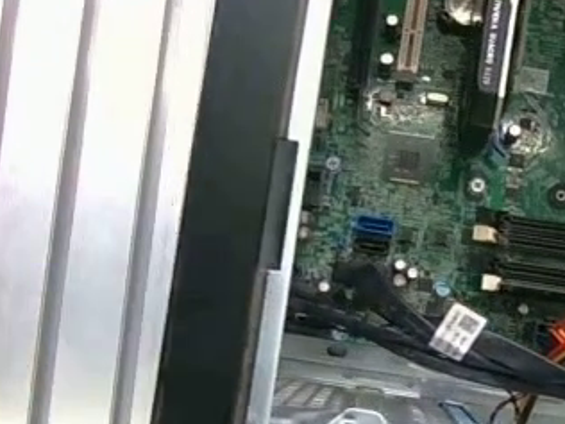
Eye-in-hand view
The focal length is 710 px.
pixel 86,86 depth from viewpoint:
36.7 centimeters.
pixel 544,276 depth value:
30.2 centimeters.
pixel 487,111 depth (from camera):
25.5 centimeters.
direct distance pixel 487,111–pixel 419,330:
8.2 centimeters.
